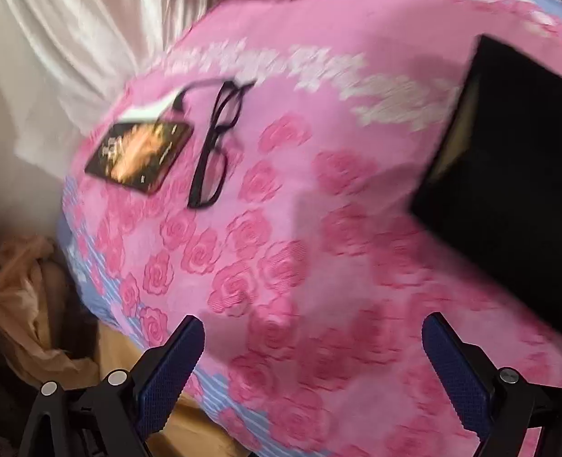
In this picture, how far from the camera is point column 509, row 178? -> 118 mm
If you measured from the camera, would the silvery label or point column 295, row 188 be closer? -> Not in frame
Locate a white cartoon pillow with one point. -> No white cartoon pillow in view
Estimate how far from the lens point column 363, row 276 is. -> 144 mm
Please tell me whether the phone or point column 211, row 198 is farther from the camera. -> The phone
